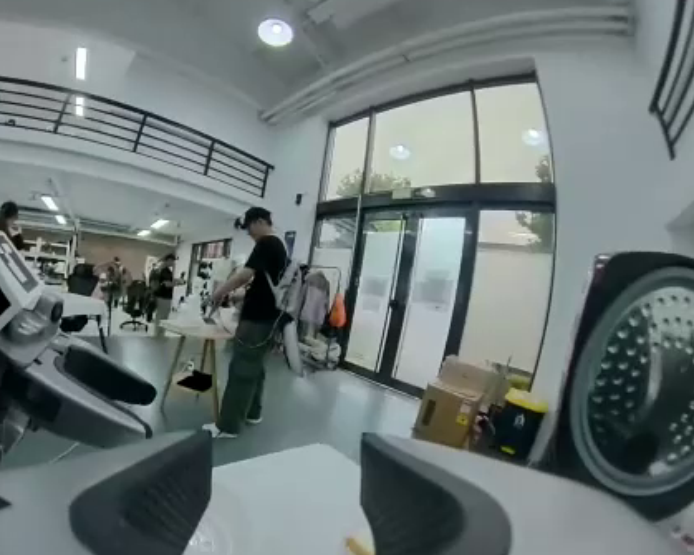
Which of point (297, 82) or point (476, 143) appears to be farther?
point (297, 82)

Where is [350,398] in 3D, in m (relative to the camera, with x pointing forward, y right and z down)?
(2.737, 0.083, 1.400)

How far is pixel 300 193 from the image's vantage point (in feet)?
15.071

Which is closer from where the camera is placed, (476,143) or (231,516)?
(231,516)

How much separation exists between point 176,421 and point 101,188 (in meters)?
4.111

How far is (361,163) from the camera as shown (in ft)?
14.013

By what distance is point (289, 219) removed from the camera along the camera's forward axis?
4.667 m

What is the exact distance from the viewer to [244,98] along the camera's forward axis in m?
4.405

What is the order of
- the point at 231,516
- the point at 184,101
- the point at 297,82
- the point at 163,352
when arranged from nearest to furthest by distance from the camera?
the point at 231,516 < the point at 163,352 < the point at 184,101 < the point at 297,82

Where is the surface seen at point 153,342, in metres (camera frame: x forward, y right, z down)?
(3.023, -2.977, 0.953)

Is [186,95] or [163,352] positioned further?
[186,95]

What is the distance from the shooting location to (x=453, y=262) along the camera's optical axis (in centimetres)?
320.8

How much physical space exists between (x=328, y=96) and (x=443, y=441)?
17.627ft

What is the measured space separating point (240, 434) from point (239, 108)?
575.0cm

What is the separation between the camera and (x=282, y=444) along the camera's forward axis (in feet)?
5.031

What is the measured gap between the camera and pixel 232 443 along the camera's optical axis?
4.532 feet

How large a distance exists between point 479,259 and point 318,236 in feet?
8.767

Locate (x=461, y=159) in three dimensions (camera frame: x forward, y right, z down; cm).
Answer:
(329.4, 157.7, -158.7)

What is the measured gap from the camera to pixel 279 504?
0.303 meters

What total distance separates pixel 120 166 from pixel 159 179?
2.171 ft

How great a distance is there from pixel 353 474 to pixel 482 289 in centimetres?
298.9

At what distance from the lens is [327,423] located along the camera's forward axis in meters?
2.024

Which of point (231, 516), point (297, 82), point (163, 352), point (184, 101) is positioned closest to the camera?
point (231, 516)
